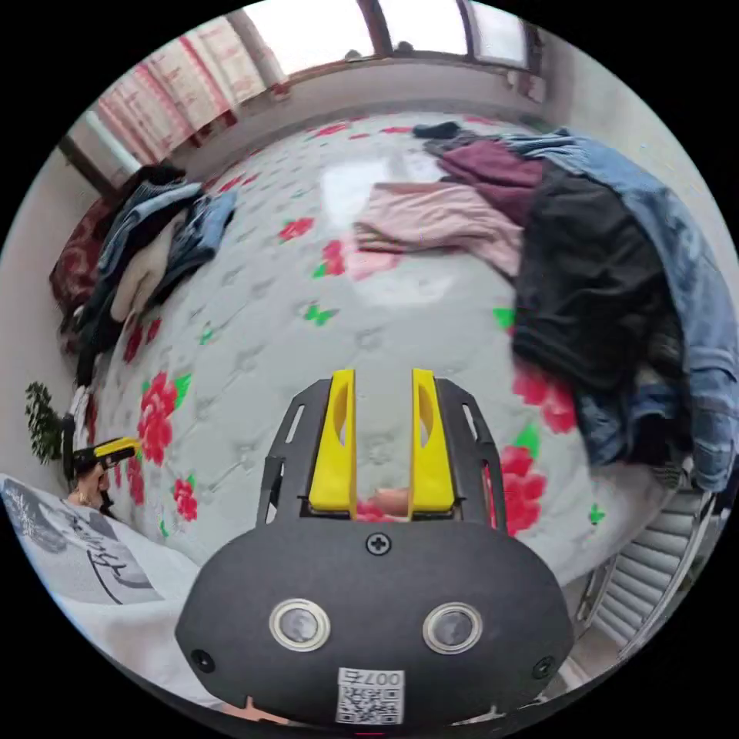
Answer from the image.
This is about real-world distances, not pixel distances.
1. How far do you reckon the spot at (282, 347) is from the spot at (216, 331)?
0.189 meters.
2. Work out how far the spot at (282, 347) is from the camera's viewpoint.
0.342 meters.
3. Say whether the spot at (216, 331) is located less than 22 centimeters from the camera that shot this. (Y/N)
N.
